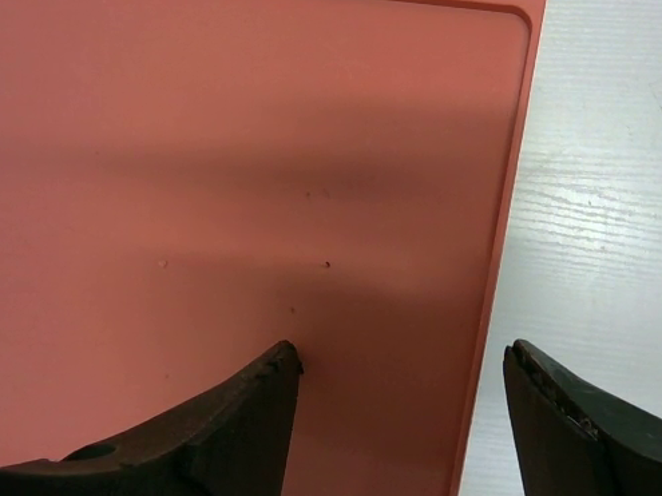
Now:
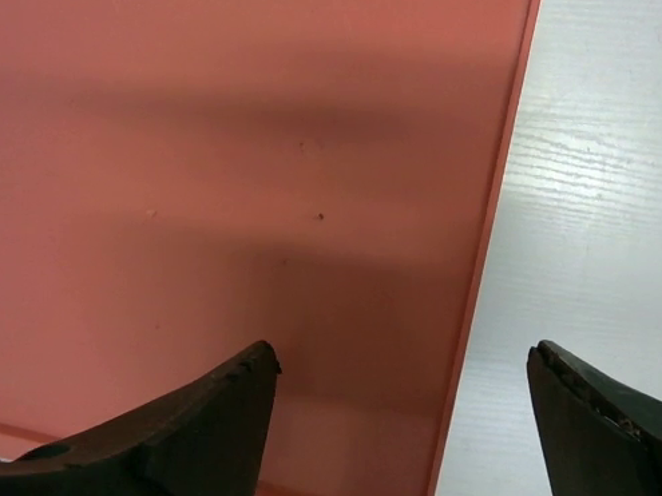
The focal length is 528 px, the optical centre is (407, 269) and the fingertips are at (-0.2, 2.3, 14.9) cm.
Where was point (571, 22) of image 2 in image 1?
[567, 80]
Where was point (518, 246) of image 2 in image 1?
[523, 300]
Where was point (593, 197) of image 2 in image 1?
[596, 249]
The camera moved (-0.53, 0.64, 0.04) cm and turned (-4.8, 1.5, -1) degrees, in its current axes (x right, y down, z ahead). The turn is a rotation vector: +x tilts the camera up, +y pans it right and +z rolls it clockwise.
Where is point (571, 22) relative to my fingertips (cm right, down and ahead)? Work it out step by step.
Match in image 1: (567, 80)
Lens distortion: small, but there's too little parallax to triangulate reliably
Depth by eye ≈ 25.9 cm
Right of the camera ≈ 8.1 cm
Down from the camera ≈ -12.3 cm
Offset = (right, down, depth) - fingertips = (8.1, -12.3, 25.9) - (-0.2, 2.3, 14.9) = (8.3, -14.6, 11.0) cm
Between the fingers? no
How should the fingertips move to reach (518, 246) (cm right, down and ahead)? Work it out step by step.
Match in image 1: (523, 300)
Lens distortion: small
Corrected for the turn = (523, 300) rotated by (4.8, -1.5, 1) degrees = (508, 258)
Shift in y = 258 - 246 = 12 px
Pixels from centre = 258 - 269 = -11 px
Depth = (focal length × move down - pixels from centre × move ahead) / shift = (528 × 0.64 - (-11) × 0.04) / 12 = (337.92 - (-0.44)) / 12 = 338.36 / 12 = 28.2 cm
Right of the camera = (x - centre x) × depth / focal length = (518 - 407) × 28.2 / 528 = 5.9 cm
Down from the camera = (y - centre y) × depth / focal length = (246 - 269) × 28.2 / 528 = -1.2 cm
Offset = (right, down, depth) - fingertips = (5.9, -1.2, 28.2) - (-0.2, 2.3, 14.9) = (6.1, -3.5, 13.3) cm
Between the fingers? no
